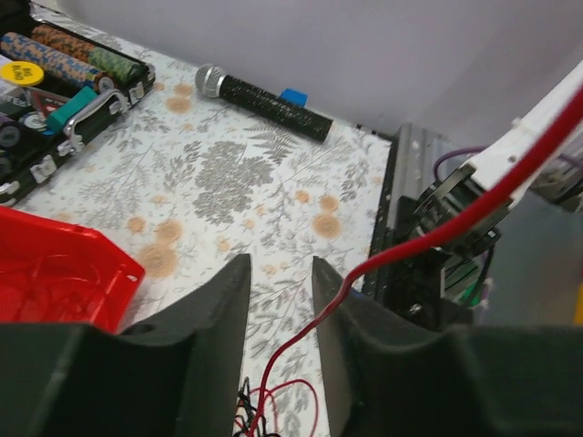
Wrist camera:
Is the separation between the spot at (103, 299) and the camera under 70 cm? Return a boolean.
true

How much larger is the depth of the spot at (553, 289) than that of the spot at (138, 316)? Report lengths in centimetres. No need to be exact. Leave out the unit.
15

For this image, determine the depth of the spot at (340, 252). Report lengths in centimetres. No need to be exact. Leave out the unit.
46

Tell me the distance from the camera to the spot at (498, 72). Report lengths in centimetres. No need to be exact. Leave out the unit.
55

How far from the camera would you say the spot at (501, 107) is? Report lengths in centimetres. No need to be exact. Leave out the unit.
59

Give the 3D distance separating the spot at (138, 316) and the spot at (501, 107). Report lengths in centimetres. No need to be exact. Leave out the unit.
63

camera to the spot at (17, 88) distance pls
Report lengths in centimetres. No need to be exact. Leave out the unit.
47

